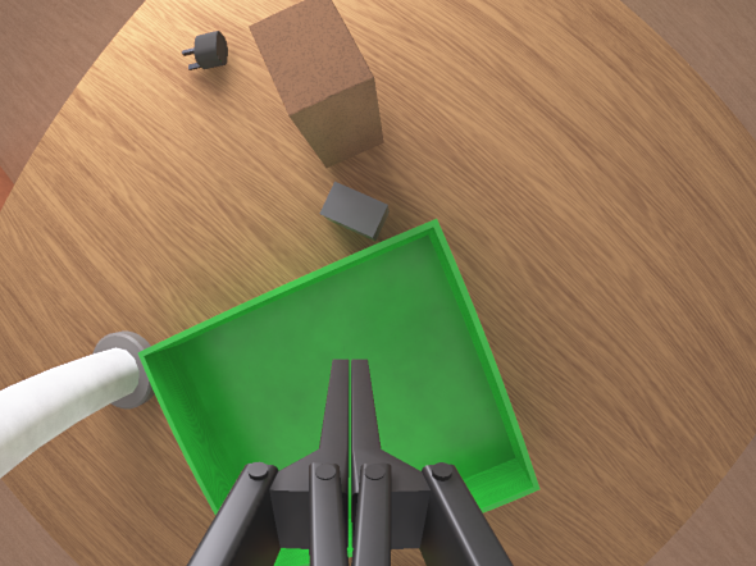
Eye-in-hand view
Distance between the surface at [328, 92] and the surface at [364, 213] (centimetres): 13
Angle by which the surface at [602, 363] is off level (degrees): 0
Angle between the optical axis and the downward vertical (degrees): 3
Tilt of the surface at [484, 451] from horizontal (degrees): 0
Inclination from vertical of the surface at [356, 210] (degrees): 90
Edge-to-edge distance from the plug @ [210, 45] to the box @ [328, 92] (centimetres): 10
